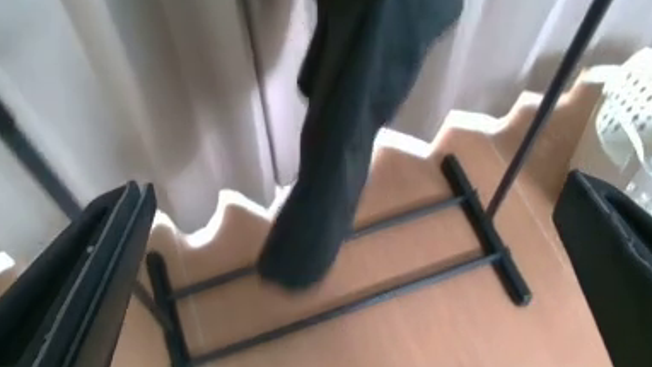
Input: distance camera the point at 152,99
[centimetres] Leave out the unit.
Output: 103.0
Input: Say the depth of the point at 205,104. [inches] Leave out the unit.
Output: 43.0
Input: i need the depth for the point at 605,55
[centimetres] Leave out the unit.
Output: 147.2
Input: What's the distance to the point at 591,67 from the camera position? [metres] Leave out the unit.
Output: 1.504
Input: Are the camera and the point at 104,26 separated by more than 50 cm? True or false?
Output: True
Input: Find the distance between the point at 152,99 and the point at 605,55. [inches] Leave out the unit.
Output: 44.9
